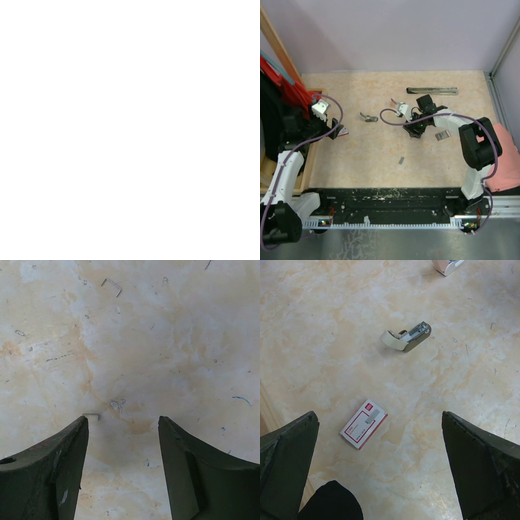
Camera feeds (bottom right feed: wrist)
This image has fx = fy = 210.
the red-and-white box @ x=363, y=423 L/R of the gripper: left
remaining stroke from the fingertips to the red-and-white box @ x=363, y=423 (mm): 84
